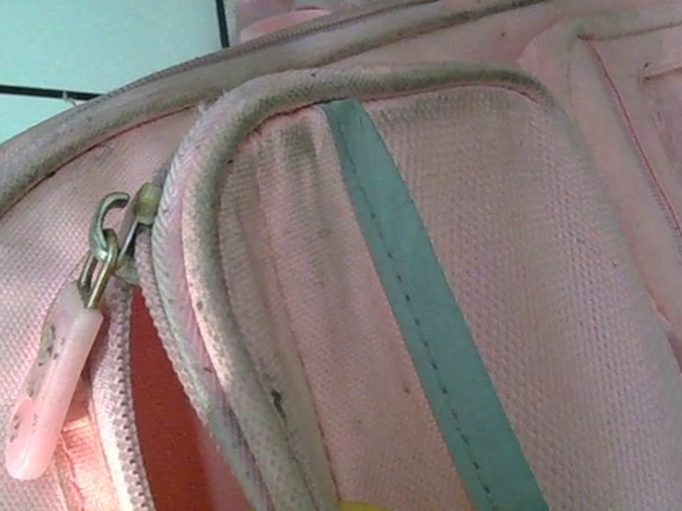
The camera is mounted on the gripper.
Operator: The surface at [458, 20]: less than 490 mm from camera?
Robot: yes
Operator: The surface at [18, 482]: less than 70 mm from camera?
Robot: no
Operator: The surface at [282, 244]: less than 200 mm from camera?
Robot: yes
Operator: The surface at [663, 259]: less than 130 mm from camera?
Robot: no
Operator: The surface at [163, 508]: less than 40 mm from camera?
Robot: no
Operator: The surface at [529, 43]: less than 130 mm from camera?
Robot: no
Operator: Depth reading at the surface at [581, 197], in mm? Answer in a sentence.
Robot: The distance between the camera and the surface at [581, 197] comes out to 157 mm.
